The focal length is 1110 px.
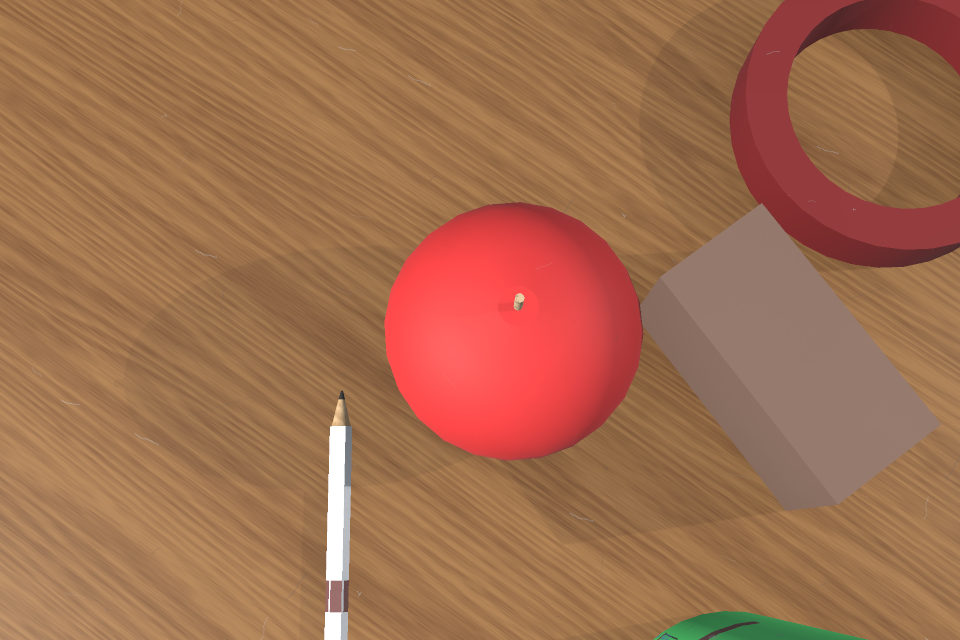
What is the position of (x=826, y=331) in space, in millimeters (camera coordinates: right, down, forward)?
(102, 3, 328)

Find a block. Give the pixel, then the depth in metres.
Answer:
[783,365], 0.326 metres

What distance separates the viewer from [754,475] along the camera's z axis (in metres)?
0.37

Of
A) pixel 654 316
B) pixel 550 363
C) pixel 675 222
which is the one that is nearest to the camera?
pixel 550 363

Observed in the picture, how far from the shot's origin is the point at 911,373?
0.38 metres

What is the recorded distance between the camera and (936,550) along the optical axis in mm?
369

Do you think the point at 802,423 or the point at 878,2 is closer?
the point at 802,423

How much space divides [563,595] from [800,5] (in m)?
0.21

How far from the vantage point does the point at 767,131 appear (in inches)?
14.66

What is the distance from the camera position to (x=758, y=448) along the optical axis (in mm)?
353

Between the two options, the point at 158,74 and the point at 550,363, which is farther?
the point at 158,74

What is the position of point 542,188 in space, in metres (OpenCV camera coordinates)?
(0.022, -0.046, 0.393)

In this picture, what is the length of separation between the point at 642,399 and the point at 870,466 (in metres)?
0.08

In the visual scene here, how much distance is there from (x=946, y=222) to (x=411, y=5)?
0.659ft

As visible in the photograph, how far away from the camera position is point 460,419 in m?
0.32

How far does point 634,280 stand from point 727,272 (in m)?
0.06

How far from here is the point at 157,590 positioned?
364mm

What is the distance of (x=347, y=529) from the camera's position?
1.194ft
